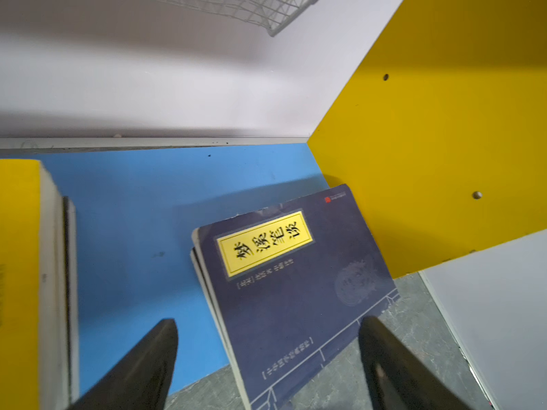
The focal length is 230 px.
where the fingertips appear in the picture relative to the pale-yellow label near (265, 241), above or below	Below.
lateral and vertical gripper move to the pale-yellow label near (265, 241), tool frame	Right: 2 mm, down: 34 mm.
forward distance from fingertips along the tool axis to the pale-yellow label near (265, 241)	106 mm.
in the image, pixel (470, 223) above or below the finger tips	Above.
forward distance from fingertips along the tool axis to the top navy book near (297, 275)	93 mm.
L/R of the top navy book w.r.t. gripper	Right.
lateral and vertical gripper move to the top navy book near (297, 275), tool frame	Right: 31 mm, down: 59 mm.
